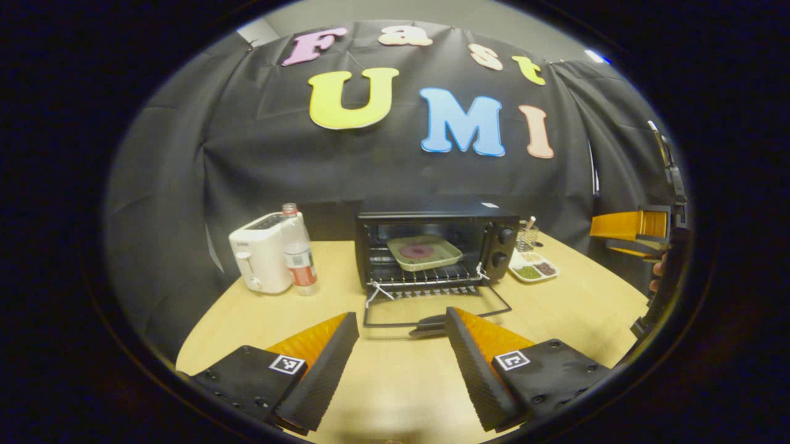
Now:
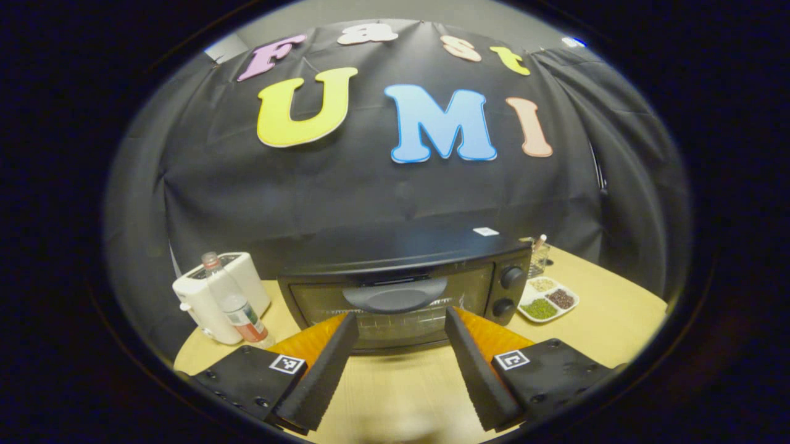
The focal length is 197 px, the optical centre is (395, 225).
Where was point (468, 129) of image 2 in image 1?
[484, 130]
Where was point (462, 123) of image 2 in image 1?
[480, 124]
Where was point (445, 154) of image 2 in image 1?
[464, 148]
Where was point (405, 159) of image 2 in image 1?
[432, 149]
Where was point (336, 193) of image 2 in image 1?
[375, 171]
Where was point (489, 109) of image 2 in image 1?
[504, 114]
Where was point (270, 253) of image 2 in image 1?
[314, 216]
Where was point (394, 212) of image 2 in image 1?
[420, 190]
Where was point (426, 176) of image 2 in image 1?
[447, 164]
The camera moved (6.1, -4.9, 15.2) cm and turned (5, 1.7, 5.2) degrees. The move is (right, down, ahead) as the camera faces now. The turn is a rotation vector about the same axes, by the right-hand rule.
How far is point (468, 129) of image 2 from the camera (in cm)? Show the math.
In image 1: (484, 130)
Lens distortion: too large to triangulate
Estimated depth ≈ 54.4 cm
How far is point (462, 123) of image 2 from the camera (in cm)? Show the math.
In image 1: (480, 124)
Lens distortion: too large to triangulate
Estimated depth ≈ 54.0 cm
